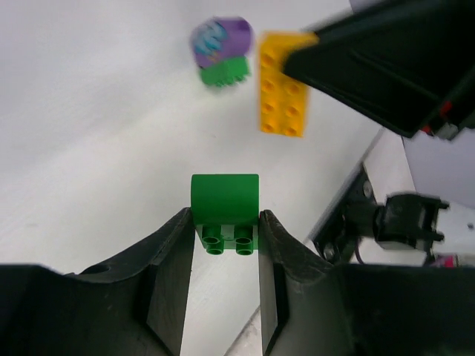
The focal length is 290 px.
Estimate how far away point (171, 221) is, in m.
0.124
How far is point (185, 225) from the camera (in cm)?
12.3
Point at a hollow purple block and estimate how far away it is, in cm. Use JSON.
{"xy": [223, 38], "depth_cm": 26.9}
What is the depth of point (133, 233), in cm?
27.3
